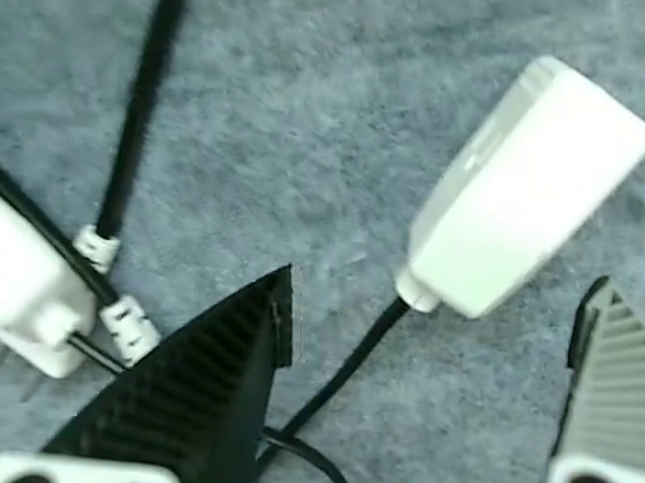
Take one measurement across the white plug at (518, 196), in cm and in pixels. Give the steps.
Actual size ≈ 5.5 cm
Edges: (431, 309), (602, 89)
Size in the image = sqrt((602 - 431)^2 + (309 - 89)^2) = 279 px
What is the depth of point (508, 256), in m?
0.112
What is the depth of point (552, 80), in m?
0.109
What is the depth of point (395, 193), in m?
0.141
